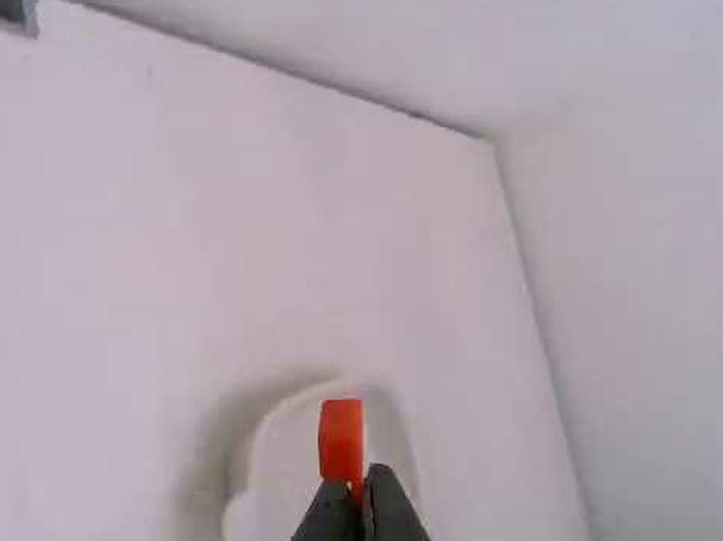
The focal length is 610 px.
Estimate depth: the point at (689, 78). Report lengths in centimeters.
Roughly 83.5 cm.
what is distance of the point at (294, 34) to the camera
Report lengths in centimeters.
50.0 cm from the camera.
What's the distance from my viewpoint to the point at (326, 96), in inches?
Around 23.0 in.
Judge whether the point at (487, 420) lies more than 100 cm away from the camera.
no
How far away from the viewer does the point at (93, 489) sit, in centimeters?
Close to 30.1 cm.
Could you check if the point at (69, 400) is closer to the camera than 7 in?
no
